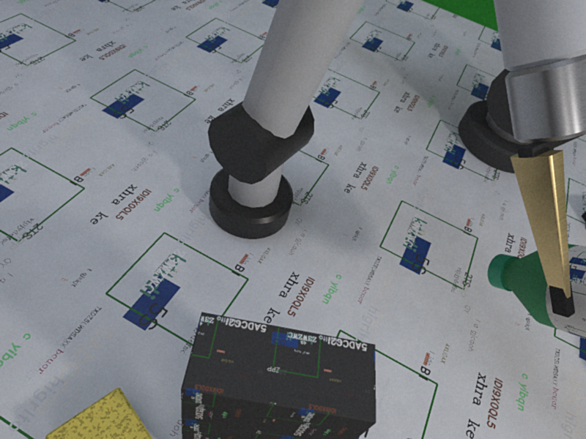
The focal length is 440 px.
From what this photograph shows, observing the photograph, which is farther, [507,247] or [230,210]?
[507,247]

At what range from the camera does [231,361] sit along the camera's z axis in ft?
0.734

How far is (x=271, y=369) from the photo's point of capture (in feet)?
0.738

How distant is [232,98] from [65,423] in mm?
458

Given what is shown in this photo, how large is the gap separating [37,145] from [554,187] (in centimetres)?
52.1

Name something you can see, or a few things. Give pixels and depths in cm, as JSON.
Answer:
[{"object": "bottle", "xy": [537, 289], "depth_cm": 31.8}, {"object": "box", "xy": [275, 383], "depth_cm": 22.1}]

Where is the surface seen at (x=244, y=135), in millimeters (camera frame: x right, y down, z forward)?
(-42, -73, 384)

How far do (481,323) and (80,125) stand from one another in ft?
1.713

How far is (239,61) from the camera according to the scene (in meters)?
0.698

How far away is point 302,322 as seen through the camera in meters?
0.435

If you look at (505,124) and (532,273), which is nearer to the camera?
(532,273)

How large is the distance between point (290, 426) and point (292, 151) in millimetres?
253

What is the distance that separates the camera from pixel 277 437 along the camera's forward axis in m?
0.261

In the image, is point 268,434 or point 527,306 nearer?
point 268,434

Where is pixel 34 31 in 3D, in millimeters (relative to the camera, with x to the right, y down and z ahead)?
(-378, -276, 647)

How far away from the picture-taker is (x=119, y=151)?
0.531 metres

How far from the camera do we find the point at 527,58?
259 millimetres

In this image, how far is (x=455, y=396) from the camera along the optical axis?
41.7cm
